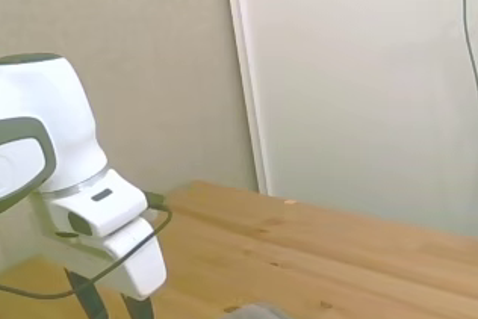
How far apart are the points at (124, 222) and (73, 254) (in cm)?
11.7
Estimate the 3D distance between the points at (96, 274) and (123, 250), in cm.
8.7
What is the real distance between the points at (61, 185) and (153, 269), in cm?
12.5
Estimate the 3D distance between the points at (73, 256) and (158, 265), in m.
0.119
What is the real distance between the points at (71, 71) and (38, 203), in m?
0.138
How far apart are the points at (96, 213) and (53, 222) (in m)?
0.059
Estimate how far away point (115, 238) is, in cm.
58.0
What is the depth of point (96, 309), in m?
0.714
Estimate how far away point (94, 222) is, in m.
0.568
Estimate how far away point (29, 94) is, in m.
0.554
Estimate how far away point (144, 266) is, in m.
0.592
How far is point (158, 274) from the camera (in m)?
0.605
